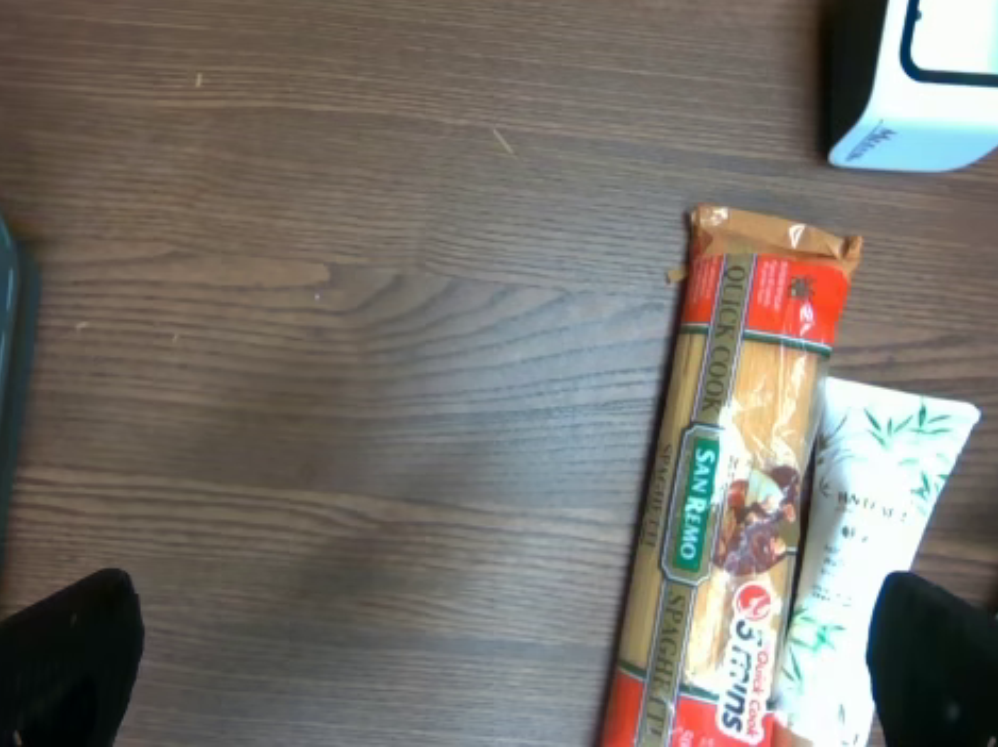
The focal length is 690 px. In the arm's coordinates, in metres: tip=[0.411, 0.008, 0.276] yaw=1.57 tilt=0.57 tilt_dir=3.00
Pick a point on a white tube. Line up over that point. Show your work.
White tube: pixel (892, 435)
Where the gripper would land: (448, 482)
Gap right in the picture ≈ 0.232 m
Gap up in the picture ≈ 0.028 m
Picture right, in the arm's axes = (cos(yaw), sin(yaw)) = (cos(1.57), sin(1.57)) = (0.001, 1.000)
Picture up, in the arm's axes = (-sin(yaw), cos(yaw)) = (-1.000, 0.001)
Move = gap right × picture right + gap up × picture up = 0.232 × (0.001, 1.000) + 0.028 × (-1.000, 0.001) = (-0.028, 0.232) m
Target = tip + move = (0.411, 0.008) + (-0.028, 0.232) = (0.383, 0.240) m
Length of the move = √((-0.028)² + 0.232²) = 0.234 m
Lined up before moving (within 0.02 m)? 0.234 ≥ 0.02, so no
